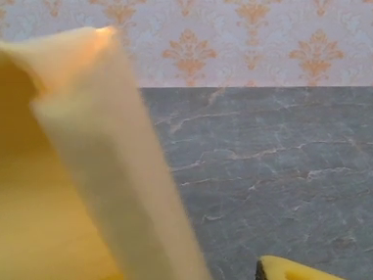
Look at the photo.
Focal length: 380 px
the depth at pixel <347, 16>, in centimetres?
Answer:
Approximately 38.5 cm.
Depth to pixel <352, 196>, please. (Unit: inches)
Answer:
About 11.1 in.
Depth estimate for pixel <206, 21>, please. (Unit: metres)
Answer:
Close to 0.407 m.
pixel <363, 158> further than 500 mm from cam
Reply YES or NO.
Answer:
NO
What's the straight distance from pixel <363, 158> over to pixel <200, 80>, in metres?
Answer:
Best guess: 0.207 m.
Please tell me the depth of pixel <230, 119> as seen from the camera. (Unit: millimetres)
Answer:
Looks like 381 mm.
